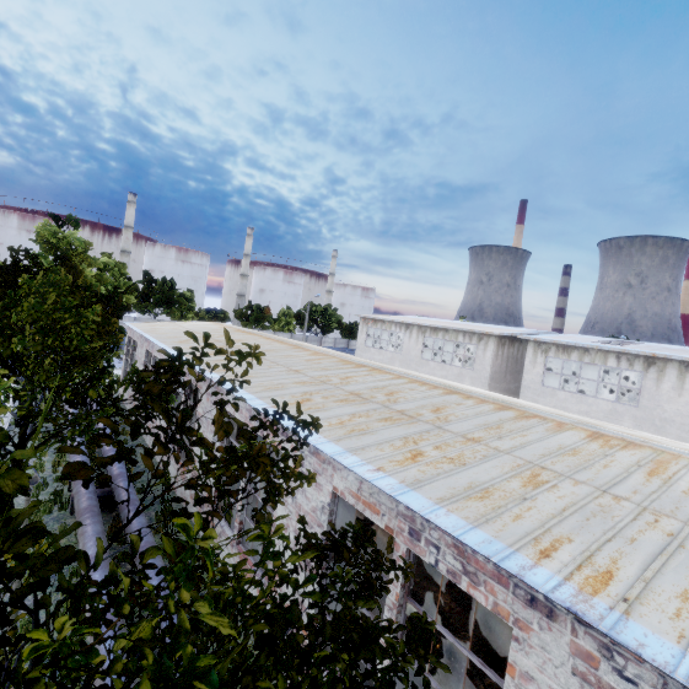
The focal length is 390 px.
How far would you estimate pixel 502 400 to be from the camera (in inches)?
465

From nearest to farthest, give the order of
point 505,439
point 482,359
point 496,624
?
point 505,439 < point 496,624 < point 482,359

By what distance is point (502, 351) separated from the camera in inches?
1202

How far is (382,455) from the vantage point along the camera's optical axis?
7.43 metres

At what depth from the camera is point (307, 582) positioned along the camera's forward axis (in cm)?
281

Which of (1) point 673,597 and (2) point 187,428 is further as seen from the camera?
(1) point 673,597

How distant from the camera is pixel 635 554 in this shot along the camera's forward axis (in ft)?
15.9

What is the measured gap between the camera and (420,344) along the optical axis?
35.5 m

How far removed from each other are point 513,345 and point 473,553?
29.0m

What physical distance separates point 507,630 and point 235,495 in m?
10.9

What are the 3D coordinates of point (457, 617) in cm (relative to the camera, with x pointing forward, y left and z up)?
(1072, -303, -727)

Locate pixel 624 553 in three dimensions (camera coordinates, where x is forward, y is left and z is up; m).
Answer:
(4.85, -3.43, -2.55)

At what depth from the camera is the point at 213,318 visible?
2479 inches

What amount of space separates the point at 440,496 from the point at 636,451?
512 cm

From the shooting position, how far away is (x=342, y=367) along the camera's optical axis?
607 inches

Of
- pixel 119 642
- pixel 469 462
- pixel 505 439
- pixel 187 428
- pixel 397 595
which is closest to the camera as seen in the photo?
pixel 119 642

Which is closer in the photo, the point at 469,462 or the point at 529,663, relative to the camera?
the point at 529,663

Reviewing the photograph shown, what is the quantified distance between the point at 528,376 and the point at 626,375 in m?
16.2

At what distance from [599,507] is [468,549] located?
7.59 ft

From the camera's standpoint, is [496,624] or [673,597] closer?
[673,597]

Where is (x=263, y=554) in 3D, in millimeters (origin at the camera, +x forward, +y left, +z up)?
(2586, 517, -1346)

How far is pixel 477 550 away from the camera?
15.7ft

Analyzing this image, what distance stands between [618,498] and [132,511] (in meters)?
11.8
